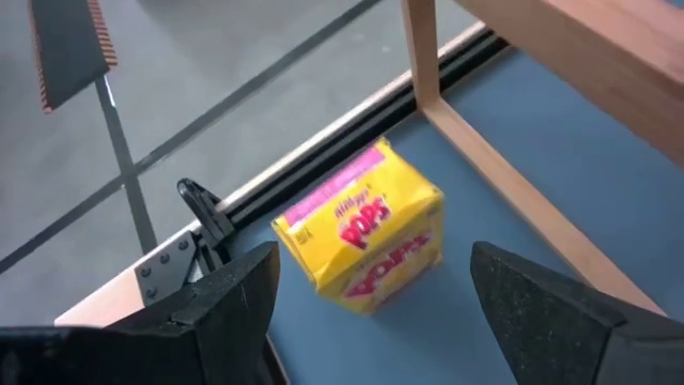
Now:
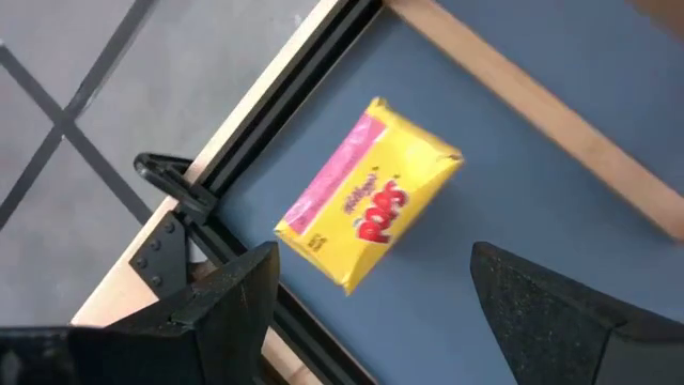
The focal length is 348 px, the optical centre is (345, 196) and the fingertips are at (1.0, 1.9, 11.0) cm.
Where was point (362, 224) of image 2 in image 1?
[346, 228]
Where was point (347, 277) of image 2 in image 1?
[322, 270]
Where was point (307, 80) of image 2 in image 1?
[340, 151]
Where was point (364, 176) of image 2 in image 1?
[358, 190]
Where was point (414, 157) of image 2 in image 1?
[402, 183]
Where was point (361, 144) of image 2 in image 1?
[362, 168]
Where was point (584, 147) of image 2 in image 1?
[577, 254]
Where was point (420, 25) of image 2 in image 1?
[444, 128]
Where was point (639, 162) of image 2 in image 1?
[635, 283]
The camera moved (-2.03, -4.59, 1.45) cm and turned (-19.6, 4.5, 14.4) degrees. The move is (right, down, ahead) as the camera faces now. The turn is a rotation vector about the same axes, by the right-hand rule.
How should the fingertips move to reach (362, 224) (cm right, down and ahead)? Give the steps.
Same point in image 1: (346, 228)
Lens distortion: small
With the camera's turn undone = (346, 228) rotated by (19.6, -4.5, -14.4) degrees = (311, 110)
Parallax in y = 110 - 224 = -114 px
Pixels from centre = 110 - 196 = -86 px
Depth = (focal length * move down - pixels from centre * move ahead) / parallax = (348 * (-4.59) - (-86) * 1.45) / (-114) = (-1597.32 - (-124.7)) / (-114) = -1472.62 / (-114) = 12.9 cm
Right of the camera = (x - centre x) * depth / focal length = (362 - 345) * 12.9 / 348 = 0.6 cm
Down from the camera = (y - centre y) * depth / focal length = (224 - 196) * 12.9 / 348 = 1.0 cm
From the fingertips = (right, down, depth) - fingertips = (0.6, 1.0, 12.9) - (1.0, 1.9, 11.0) = (-0.4, -0.9, 1.9) cm
Between the fingers? no
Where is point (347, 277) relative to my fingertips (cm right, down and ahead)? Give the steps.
Same point in image 1: (322, 270)
Lens distortion: small
With the camera's turn undone = (322, 270) rotated by (19.6, -4.5, -14.4) degrees = (299, 158)
Parallax in y = 158 - 277 = -119 px
Pixels from centre = 158 - 196 = -38 px
Depth = (focal length * move down - pixels from centre * move ahead) / parallax = (348 * (-4.59) - (-38) * 1.45) / (-119) = (-1597.32 - (-55.1)) / (-119) = -1542.22 / (-119) = 13.0 cm
Right of the camera = (x - centre x) * depth / focal length = (347 - 345) * 13.0 / 348 = 0.1 cm
Down from the camera = (y - centre y) * depth / focal length = (277 - 196) * 13.0 / 348 = 3.0 cm
From the fingertips = (right, down, depth) - fingertips = (0.1, 3.0, 13.0) - (1.0, 1.9, 11.0) = (-0.9, 1.1, 2.0) cm
Between the fingers? maybe
